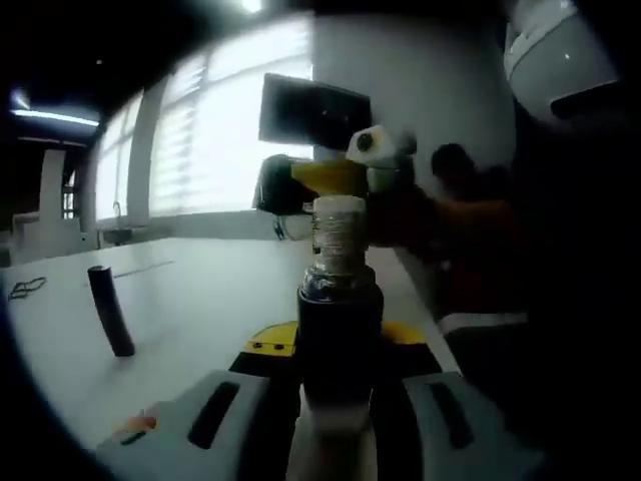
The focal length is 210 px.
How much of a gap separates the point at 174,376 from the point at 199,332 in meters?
0.078

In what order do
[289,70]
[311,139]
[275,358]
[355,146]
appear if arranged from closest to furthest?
1. [275,358]
2. [355,146]
3. [311,139]
4. [289,70]

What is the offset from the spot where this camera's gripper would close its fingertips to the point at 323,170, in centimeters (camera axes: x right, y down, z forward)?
(-0.1, -9.2, 1.6)

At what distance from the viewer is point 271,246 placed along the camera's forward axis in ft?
2.623

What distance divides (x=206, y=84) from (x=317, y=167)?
2.178 meters

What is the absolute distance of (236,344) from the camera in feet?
0.575

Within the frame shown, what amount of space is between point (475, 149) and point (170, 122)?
8.678 ft

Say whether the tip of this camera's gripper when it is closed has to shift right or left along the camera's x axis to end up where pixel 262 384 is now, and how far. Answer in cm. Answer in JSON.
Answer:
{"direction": "left", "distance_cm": 1.9}

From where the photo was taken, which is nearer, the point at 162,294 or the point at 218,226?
the point at 162,294

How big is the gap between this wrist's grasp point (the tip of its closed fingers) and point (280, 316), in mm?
143

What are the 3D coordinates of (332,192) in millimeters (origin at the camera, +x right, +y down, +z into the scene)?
(3, -27, 140)

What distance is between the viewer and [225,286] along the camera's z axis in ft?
1.126

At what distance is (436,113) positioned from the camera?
1062mm

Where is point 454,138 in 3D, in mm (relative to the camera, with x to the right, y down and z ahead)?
(786, -582, 1056)

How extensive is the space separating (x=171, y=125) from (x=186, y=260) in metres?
1.909

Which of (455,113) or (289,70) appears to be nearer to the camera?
(455,113)

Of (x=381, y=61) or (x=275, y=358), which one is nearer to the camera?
(x=275, y=358)

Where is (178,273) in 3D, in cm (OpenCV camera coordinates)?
(-34.2, 9.3, 39.6)

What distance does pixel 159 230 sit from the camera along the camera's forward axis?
150.4 centimetres

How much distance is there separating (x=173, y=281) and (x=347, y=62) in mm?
1592

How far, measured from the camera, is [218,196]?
1.432 metres

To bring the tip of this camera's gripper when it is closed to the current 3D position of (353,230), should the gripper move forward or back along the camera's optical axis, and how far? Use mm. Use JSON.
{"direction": "back", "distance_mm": 41}

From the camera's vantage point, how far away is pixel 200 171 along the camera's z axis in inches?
57.19

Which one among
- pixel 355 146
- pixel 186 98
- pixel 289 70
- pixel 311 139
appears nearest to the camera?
pixel 355 146

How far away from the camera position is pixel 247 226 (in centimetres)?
139.6

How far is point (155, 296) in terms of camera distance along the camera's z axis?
0.848 feet

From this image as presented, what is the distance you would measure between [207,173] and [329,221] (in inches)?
67.44
